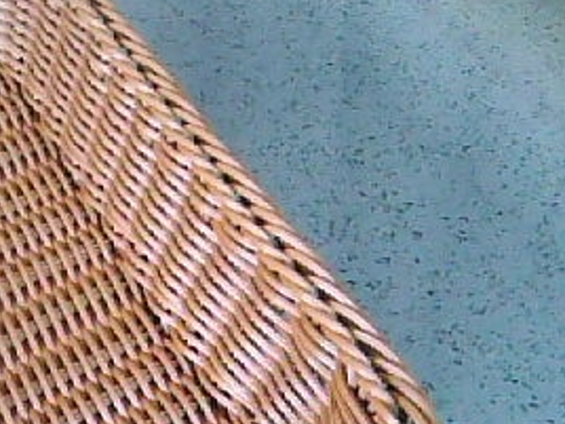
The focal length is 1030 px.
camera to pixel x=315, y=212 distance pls 0.405 m
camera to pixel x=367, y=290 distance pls 0.378 m
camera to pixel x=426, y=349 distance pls 0.360 m
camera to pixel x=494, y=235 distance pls 0.395 m
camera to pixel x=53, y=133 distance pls 0.417 m
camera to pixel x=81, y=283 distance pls 0.367 m
